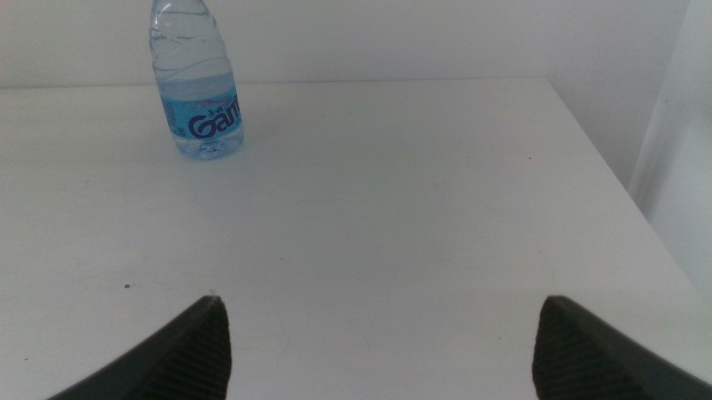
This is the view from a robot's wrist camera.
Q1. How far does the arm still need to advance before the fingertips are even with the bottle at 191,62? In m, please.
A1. 0.338 m or so.

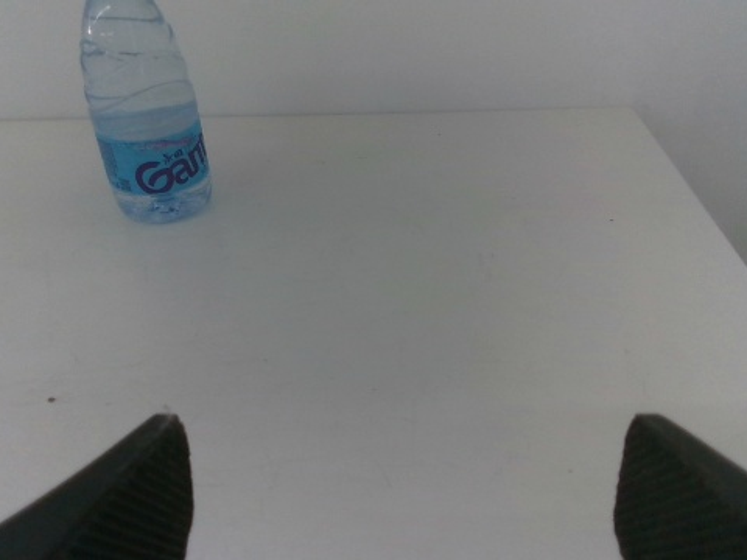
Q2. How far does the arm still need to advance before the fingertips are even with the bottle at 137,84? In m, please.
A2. 0.339 m or so.

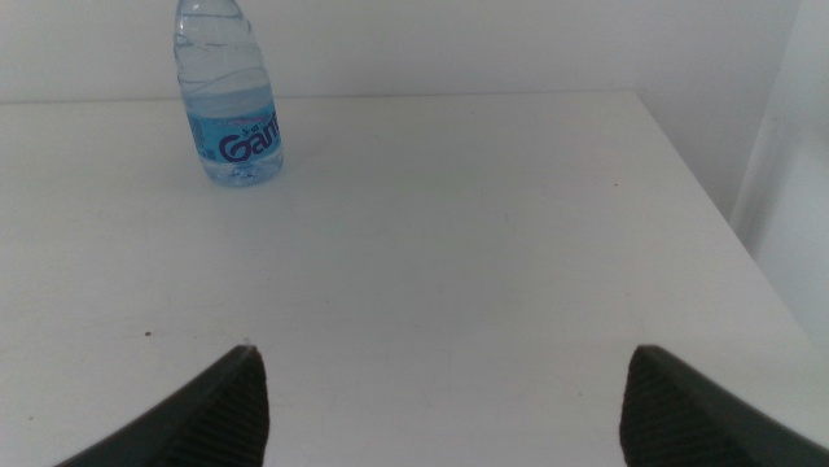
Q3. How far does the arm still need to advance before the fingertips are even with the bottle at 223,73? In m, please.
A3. 0.338 m or so.

